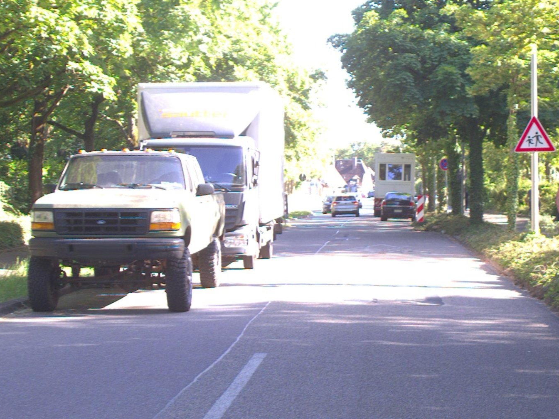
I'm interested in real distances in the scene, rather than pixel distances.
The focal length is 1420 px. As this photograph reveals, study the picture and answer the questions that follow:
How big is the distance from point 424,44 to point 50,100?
39.1ft

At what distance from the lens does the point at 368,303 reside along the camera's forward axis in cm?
1914

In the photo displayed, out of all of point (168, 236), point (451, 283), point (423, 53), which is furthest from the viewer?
point (423, 53)

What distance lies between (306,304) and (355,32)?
30.2 metres

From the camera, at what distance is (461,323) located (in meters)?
16.8

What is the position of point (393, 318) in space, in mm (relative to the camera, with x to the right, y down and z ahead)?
(1377, 1309, 17218)

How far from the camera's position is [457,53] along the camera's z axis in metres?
44.3

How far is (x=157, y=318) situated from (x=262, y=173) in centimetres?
1127

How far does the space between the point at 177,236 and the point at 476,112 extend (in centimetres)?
2733

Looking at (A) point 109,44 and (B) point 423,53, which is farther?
(B) point 423,53

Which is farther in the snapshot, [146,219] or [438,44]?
[438,44]

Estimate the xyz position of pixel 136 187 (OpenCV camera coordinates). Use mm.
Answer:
(-1884, -285, 18682)

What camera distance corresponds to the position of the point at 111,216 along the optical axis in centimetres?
1742

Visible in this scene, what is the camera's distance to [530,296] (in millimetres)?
21109

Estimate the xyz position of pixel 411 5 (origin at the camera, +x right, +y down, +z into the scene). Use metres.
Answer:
(4.44, -6.85, 48.18)

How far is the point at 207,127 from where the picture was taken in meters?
26.9

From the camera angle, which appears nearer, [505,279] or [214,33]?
[505,279]

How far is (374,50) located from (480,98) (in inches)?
159

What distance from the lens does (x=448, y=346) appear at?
14.3m

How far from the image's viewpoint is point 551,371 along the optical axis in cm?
1264

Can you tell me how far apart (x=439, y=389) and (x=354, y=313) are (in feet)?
21.4

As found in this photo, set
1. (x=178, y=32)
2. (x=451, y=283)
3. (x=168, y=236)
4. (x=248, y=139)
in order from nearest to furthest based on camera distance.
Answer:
(x=168, y=236)
(x=451, y=283)
(x=248, y=139)
(x=178, y=32)

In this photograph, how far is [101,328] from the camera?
15792 mm
